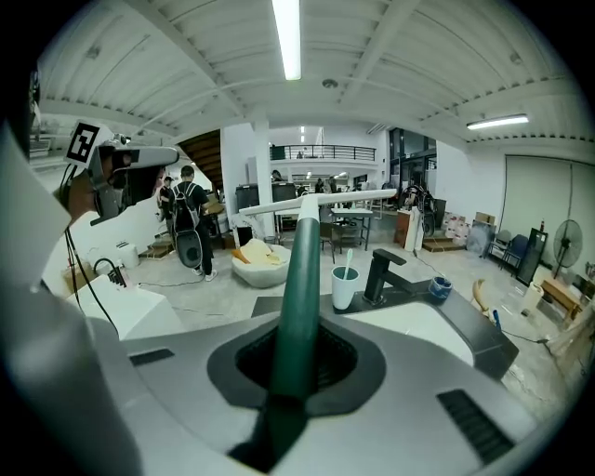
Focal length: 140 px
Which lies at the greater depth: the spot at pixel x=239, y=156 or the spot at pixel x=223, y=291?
The spot at pixel x=239, y=156.
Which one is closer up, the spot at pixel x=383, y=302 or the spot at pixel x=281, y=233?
The spot at pixel x=383, y=302.
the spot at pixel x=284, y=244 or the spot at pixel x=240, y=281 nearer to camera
The spot at pixel x=240, y=281.
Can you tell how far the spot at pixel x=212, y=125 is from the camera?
Approx. 2.11 meters.
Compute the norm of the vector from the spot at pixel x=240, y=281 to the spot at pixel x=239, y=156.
Approx. 3.08 meters.
